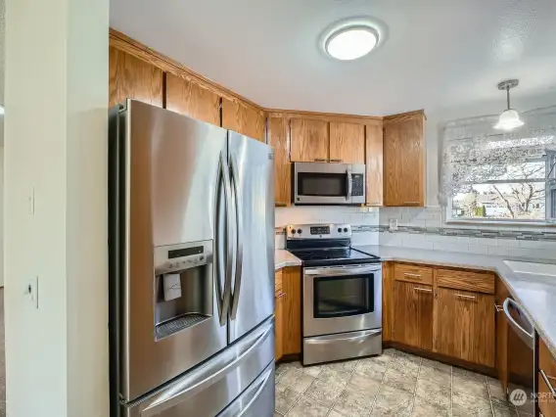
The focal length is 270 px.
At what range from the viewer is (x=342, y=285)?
2318 millimetres

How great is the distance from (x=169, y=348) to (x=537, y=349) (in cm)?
153

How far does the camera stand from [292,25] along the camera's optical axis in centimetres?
133

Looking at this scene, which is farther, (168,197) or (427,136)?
(427,136)

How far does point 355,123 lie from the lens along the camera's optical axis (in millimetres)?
2737

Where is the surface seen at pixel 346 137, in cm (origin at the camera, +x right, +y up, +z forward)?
(69, 71, 271)

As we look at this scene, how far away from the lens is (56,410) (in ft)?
2.95

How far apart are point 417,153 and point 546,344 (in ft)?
6.37

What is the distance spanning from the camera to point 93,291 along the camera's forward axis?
92 centimetres

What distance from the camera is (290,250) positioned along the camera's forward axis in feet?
8.90

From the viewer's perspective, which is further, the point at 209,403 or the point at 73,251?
the point at 209,403

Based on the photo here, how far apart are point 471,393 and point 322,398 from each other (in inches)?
41.5

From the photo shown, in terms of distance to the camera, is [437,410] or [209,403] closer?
[209,403]

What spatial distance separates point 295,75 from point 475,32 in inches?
40.2

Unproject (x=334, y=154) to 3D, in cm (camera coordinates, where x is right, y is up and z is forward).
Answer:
(56, 54, 268)

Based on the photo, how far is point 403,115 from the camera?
2.65 meters

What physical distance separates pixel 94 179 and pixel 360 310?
2204 millimetres

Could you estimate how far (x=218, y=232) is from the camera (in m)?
1.21

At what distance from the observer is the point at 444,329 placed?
221 cm

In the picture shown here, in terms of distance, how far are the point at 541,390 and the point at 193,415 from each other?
56.4 inches

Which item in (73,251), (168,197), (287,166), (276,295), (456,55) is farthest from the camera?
(287,166)

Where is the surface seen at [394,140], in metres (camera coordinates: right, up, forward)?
(1.19, 0.69, 2.73)

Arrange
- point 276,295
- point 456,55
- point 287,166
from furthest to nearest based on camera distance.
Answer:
point 287,166
point 276,295
point 456,55
